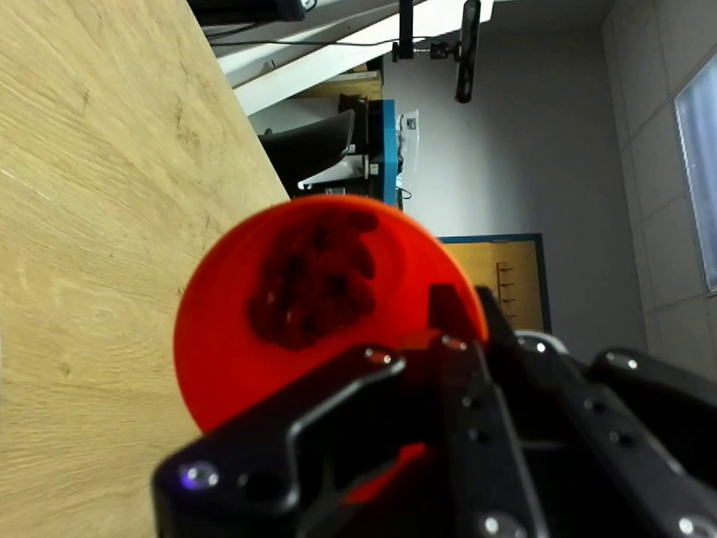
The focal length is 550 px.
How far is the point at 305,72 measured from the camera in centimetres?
238.0

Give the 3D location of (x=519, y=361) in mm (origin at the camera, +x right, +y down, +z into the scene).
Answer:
(36, 21, 123)

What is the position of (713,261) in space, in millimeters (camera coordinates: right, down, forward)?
(2197, -48, 3427)

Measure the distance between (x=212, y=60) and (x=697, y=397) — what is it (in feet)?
1.920

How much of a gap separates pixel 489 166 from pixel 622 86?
123.0 cm

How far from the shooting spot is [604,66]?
4.648 metres

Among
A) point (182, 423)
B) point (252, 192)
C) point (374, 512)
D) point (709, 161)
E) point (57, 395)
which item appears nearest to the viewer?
point (374, 512)

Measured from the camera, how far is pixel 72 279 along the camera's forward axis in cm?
32.4

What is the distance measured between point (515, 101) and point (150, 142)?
459.3cm

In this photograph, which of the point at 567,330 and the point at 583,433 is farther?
the point at 567,330

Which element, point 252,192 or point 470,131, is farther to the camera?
point 470,131

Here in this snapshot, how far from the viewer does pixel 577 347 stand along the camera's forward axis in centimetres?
424.4

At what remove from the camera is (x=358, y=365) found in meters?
0.117

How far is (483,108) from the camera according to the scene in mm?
4585

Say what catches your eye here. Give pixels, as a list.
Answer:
- cup [219,351]

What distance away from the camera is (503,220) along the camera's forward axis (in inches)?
174.63

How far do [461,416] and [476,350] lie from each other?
33mm

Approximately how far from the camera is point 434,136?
179.48 inches
